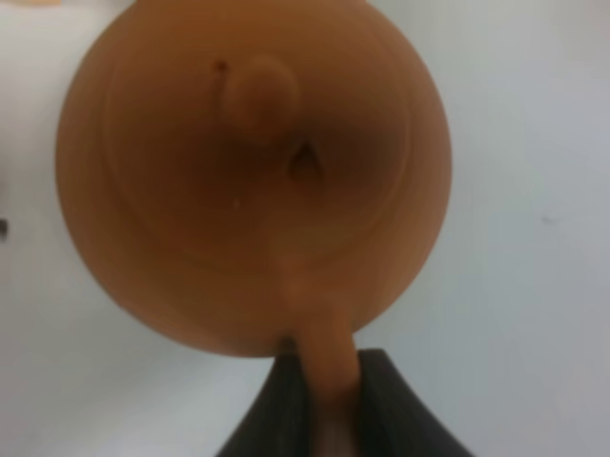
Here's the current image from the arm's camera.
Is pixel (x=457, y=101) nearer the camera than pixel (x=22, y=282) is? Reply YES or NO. NO
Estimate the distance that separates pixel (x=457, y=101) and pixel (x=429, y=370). Straight line: 155 millimetres.
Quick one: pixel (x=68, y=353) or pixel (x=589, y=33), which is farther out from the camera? Probably pixel (x=589, y=33).
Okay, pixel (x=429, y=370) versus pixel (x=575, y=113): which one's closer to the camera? Pixel (x=575, y=113) is closer.
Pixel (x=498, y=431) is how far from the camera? Somewhere near 330 millimetres.
